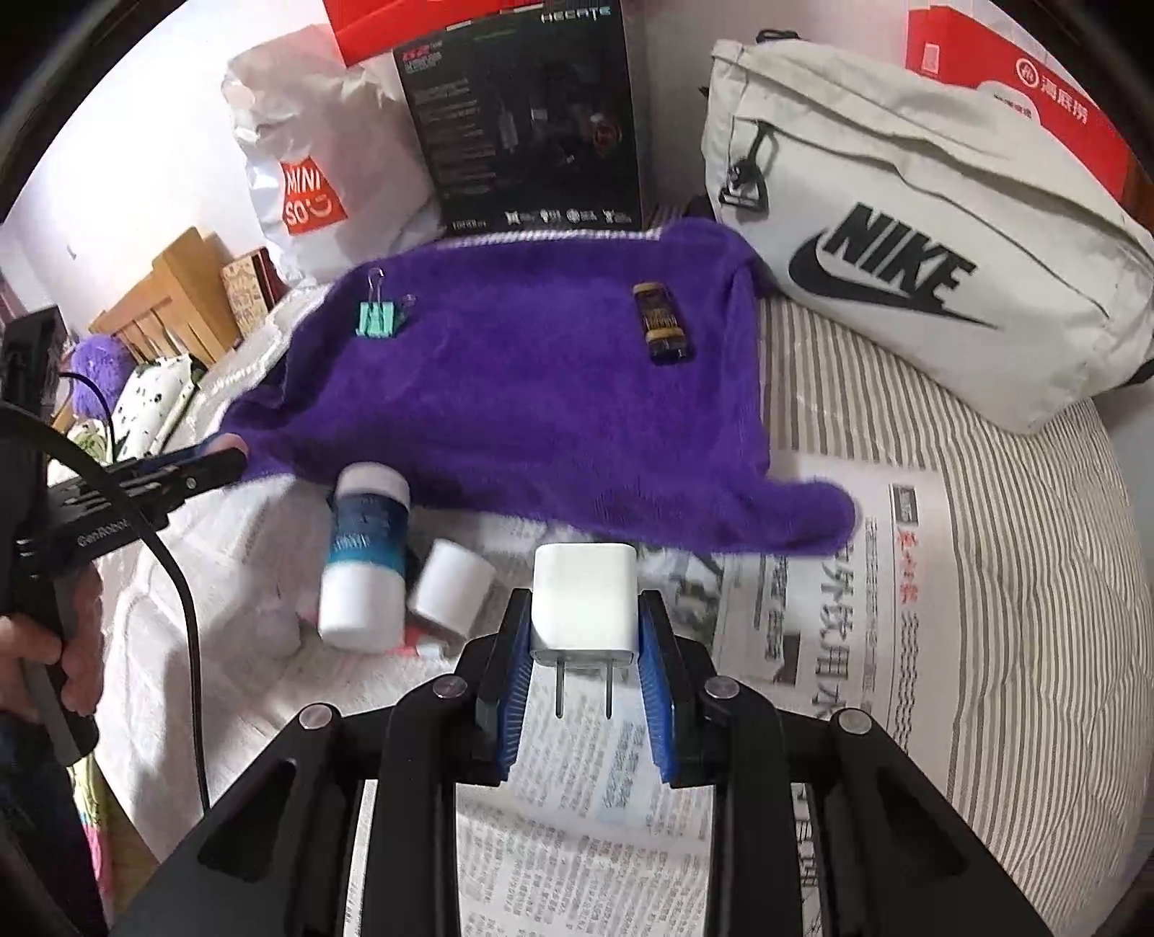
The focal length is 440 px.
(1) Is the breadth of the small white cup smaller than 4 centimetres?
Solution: Yes.
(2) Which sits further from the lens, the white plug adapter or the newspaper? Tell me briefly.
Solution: Looks like the newspaper.
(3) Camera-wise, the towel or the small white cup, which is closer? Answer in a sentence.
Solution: It looks like the small white cup is nearer.
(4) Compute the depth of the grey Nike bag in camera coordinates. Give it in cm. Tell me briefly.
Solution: 16.6 centimetres, roughly.
